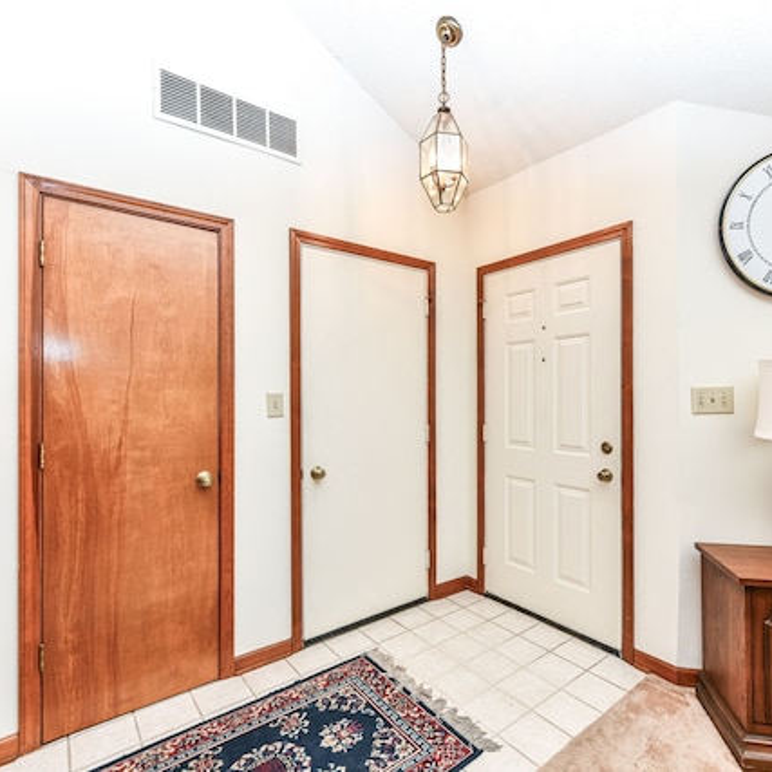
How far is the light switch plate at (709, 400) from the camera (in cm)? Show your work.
Edge pixels: (690, 401), (734, 400)
Real size ≈ 18.0 cm
Size in the image = sqrt((734 - 690)^2 + (401 - 400)^2) = 44 px
Focal length ≈ 490 px
Distance from the camera = focal length * real size / size in the image = 490 * 18.0 / 44 = 200.5 cm
